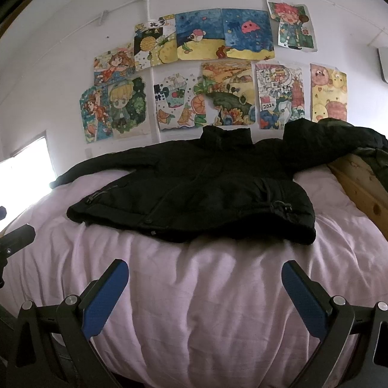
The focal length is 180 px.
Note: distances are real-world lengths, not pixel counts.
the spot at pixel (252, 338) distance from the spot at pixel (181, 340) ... 3 inches
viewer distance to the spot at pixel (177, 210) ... 13 inches
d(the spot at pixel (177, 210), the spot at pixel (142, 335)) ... 8 inches
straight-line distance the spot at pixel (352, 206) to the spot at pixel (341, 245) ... 7 inches
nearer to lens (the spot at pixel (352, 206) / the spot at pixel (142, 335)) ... The spot at pixel (142, 335)
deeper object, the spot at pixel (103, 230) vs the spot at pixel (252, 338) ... The spot at pixel (103, 230)
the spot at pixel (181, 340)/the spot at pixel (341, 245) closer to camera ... The spot at pixel (181, 340)
